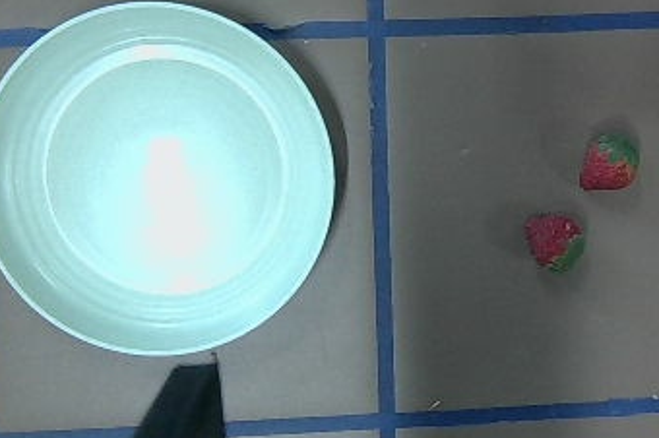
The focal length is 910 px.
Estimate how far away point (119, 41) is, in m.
0.502
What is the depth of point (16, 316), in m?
0.528
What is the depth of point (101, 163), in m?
0.514
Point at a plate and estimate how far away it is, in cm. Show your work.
Location: (156, 173)
Opposite edges: (154, 2), (154, 353)
Size in pixels = 353 − 2 = 351 px
Physical size ≈ 19.5 cm
Depth = focal length × physical size / size in pixels = 910 × 19.5 / 351 = 50.6 cm
